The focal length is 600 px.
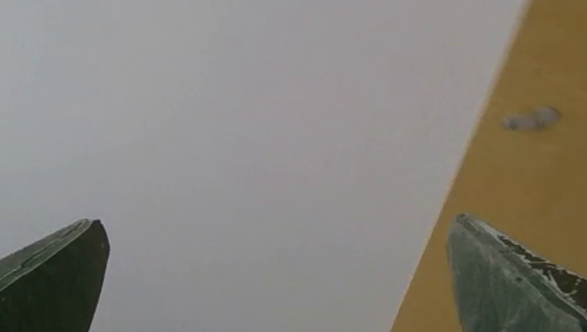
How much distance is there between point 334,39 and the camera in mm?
634

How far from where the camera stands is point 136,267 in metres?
0.710

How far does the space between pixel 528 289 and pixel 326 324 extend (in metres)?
0.661

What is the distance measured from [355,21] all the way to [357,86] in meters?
0.071

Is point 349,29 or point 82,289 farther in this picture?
point 349,29

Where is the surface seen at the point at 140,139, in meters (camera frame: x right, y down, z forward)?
(-0.171, -0.031, 0.668)

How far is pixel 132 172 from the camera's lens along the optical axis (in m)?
0.680

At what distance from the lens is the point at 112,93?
0.653 m

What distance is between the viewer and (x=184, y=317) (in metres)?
0.724

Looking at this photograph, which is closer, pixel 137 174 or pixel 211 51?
pixel 211 51

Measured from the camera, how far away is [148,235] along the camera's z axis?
70.0cm

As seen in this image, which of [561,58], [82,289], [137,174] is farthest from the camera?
[137,174]

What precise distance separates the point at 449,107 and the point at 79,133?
1.358ft

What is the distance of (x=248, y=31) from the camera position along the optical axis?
24.83 inches

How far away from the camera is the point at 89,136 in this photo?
0.669 meters

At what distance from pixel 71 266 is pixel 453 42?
577mm

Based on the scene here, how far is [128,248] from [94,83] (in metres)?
0.194

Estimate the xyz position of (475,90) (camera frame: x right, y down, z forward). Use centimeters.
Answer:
(20.2, -8.4, 65.2)

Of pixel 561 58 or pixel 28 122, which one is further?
pixel 28 122

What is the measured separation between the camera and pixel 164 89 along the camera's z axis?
65.1cm

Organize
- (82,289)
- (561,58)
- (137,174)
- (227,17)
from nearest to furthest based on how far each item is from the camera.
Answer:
1. (82,289)
2. (561,58)
3. (227,17)
4. (137,174)

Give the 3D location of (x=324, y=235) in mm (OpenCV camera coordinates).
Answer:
(37, 80, 700)

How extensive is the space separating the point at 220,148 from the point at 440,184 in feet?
0.836
